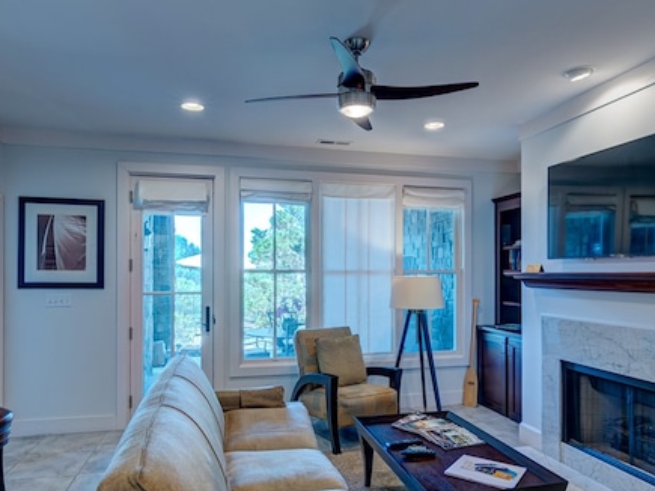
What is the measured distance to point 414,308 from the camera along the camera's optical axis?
4221mm

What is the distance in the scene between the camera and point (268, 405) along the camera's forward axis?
10.6 ft

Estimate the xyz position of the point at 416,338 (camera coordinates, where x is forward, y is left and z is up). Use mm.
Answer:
(4857, -908, -953)

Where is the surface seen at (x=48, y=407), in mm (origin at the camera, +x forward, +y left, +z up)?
(4022, 2347, -1371)

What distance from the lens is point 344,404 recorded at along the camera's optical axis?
3.67 m

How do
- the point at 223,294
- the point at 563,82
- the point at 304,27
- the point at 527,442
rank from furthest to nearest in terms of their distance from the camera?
1. the point at 223,294
2. the point at 527,442
3. the point at 563,82
4. the point at 304,27

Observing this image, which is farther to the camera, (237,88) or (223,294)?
(223,294)

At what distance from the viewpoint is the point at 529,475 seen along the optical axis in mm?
2167

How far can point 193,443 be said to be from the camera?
169 centimetres

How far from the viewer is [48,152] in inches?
164

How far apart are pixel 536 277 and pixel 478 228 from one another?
1667 millimetres

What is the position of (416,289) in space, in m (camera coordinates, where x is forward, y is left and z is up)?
(4.24, -0.79, -0.40)

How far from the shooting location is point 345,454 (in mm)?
3545

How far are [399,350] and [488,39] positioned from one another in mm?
2868

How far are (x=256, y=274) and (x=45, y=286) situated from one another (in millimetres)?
1764

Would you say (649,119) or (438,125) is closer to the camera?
(649,119)

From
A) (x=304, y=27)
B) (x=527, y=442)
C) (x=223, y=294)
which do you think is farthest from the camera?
(x=223, y=294)

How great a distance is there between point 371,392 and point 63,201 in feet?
9.96

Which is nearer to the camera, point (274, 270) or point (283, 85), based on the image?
point (283, 85)

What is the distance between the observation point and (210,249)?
4443 millimetres

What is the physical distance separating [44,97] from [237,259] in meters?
1.91

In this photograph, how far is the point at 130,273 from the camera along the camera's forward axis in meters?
4.27

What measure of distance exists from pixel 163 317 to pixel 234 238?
3.13 ft
